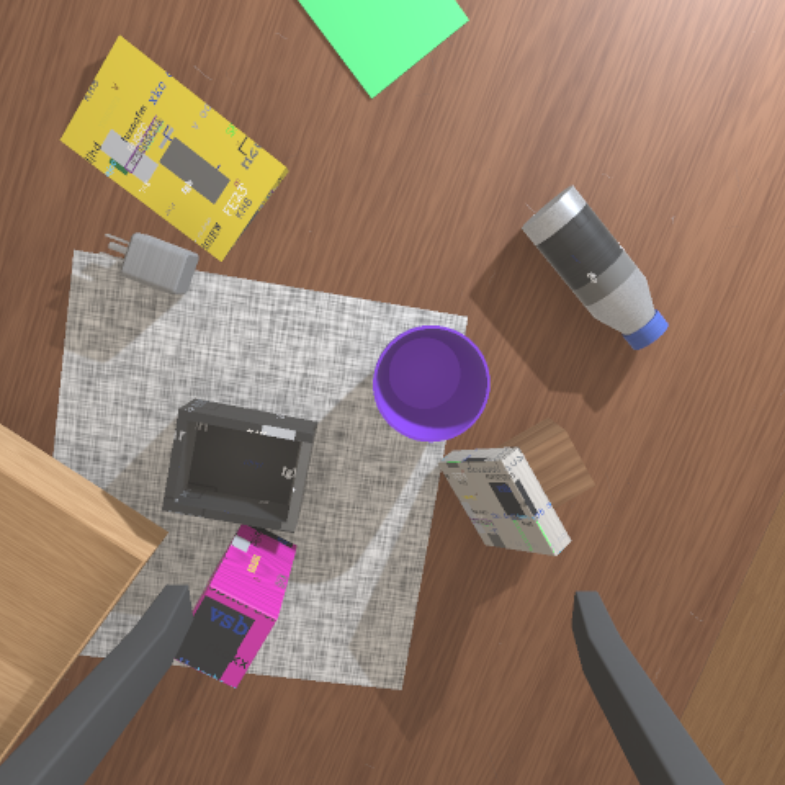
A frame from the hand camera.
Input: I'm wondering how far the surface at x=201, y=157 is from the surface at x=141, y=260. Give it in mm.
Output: 82
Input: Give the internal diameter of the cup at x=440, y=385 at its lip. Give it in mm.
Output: 73
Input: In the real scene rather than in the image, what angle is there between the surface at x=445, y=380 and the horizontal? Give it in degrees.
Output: 0
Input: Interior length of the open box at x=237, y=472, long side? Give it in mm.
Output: 77
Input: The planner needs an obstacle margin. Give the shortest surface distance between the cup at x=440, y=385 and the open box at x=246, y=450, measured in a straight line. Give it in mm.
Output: 49
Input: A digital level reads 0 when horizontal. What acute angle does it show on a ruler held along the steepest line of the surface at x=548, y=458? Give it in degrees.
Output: 0
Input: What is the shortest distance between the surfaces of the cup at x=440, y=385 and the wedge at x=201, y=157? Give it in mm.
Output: 130
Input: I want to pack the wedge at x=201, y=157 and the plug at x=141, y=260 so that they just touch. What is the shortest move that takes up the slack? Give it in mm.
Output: 6
